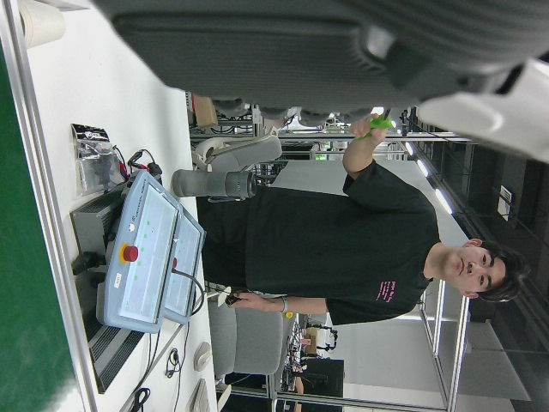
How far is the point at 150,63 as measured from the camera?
0.315 feet

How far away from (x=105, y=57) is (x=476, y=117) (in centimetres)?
82.6

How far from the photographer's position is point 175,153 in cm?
107.5

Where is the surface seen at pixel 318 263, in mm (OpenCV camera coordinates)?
(134, 187, 1247)

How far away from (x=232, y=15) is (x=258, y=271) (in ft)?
4.037

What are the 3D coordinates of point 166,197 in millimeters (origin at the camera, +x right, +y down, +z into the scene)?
(-238, -14, 866)

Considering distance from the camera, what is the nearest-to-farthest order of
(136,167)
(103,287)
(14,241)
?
1. (14,241)
2. (103,287)
3. (136,167)

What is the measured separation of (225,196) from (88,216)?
1.380ft

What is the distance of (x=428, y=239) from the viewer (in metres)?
1.237

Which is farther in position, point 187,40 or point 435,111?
point 435,111

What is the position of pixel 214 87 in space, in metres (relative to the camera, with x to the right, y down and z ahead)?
(-0.016, -0.031, 0.104)

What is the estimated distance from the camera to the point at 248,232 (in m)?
1.283

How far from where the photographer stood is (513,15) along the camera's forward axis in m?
0.067

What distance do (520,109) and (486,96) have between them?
0.047 ft

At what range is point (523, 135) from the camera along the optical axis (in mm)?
119

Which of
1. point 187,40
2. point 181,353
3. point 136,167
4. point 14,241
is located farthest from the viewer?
point 181,353

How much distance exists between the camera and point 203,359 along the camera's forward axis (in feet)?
4.321

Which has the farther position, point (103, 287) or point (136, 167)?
point (136, 167)

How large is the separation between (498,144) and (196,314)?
125.0cm

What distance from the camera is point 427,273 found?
1.248m

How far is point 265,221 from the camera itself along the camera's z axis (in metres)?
1.287

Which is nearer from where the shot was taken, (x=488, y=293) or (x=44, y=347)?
(x=44, y=347)

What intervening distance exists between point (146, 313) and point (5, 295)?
1.732 ft
